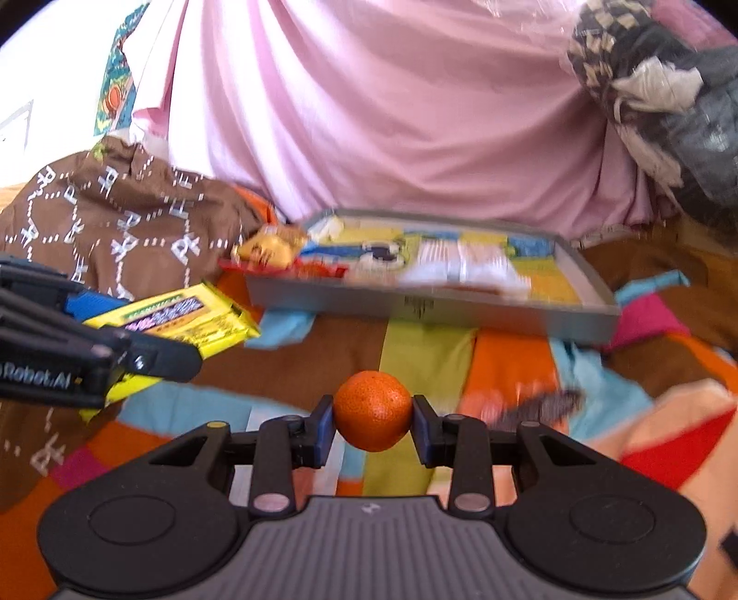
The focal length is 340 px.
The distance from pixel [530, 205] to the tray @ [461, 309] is 30.6 cm.
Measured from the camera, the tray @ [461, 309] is 26.7 cm away.
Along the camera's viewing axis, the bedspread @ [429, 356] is 25.9 cm out.
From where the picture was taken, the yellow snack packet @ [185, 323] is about 15.2 cm away.
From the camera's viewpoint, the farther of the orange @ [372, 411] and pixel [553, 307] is pixel [553, 307].
